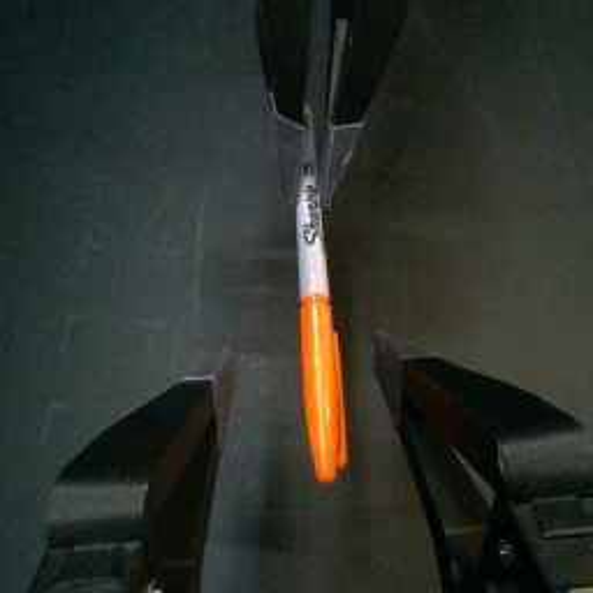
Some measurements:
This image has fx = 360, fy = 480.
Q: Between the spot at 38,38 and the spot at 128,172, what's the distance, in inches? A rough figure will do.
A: I'd say 5 in.
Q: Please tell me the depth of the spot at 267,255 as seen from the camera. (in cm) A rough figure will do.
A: Close to 23 cm.
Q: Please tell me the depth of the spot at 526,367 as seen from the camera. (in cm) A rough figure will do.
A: It's 22 cm away.
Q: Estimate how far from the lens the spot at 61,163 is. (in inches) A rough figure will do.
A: The camera is 10 in from the spot at 61,163.
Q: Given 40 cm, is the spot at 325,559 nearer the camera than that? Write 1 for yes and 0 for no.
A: 1
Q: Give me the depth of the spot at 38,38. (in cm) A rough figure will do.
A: I'd estimate 27 cm.
